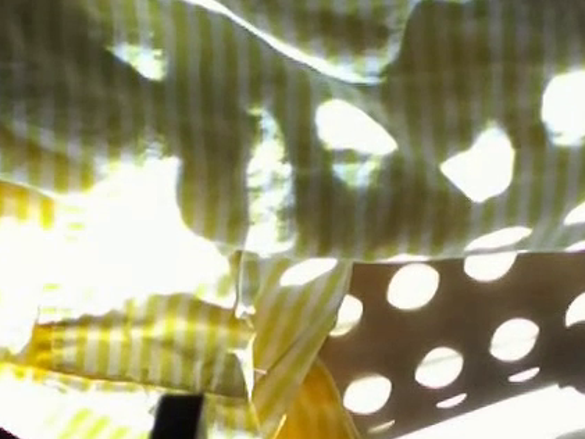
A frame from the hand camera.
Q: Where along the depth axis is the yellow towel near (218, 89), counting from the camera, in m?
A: roughly 0.341 m
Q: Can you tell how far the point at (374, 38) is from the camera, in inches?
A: roughly 12.5 in
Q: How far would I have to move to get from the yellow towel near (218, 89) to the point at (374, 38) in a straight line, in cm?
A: roughly 5.6 cm
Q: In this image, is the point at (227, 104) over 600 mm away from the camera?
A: nope
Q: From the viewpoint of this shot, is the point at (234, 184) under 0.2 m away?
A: nope
